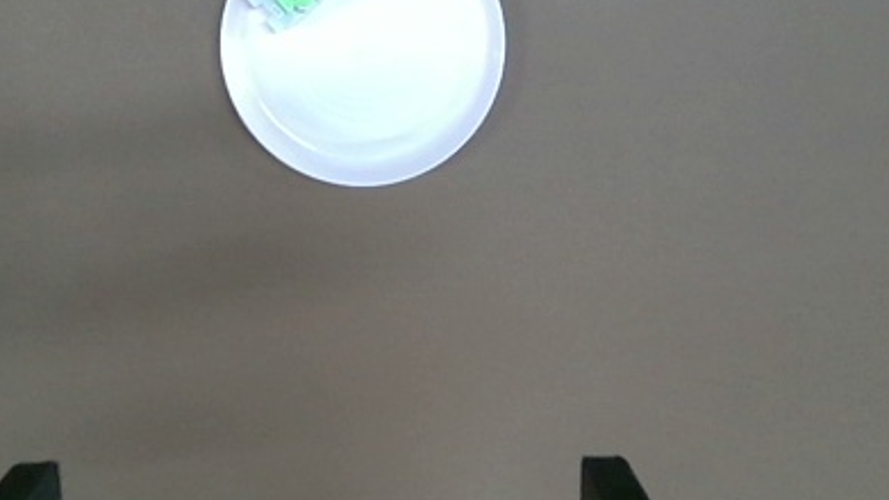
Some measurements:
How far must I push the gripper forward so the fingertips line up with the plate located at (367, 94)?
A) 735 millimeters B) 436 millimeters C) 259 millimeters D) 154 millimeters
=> B
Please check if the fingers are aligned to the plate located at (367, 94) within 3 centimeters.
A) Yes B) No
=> B
